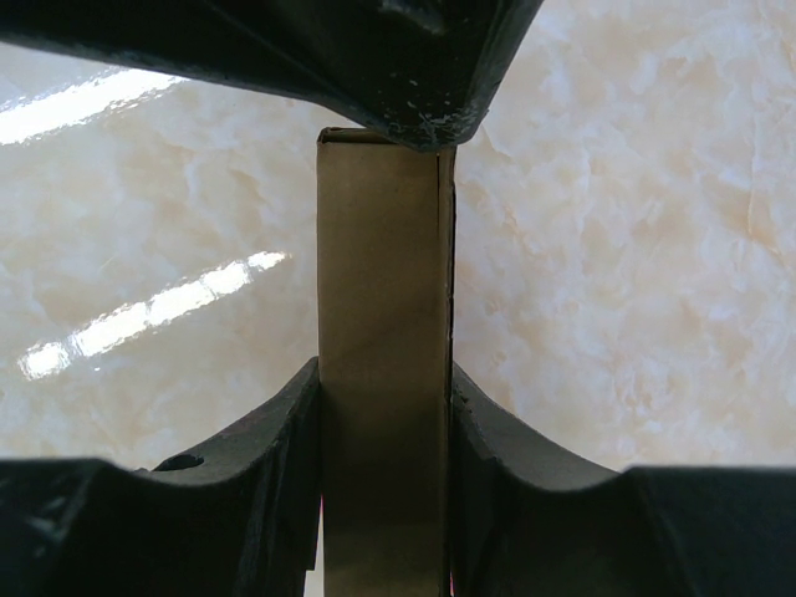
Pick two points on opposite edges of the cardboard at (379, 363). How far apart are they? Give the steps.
Actual size ≈ 3.2 cm
Opposite edges: (320, 363), (450, 363)
Size in the image = 450 − 320 = 130 px
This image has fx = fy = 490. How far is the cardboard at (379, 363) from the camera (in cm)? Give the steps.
Depth = focal length × actual size ÷ size in the image = 490 × 3.2 ÷ 130 = 12.1 cm
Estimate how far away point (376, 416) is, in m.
0.120
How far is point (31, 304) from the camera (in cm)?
22.0
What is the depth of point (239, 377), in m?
0.241
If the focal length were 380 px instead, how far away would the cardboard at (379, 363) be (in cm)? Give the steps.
Depth = focal length × actual size ÷ size in the image = 380 × 3.2 ÷ 130 = 9.4 cm
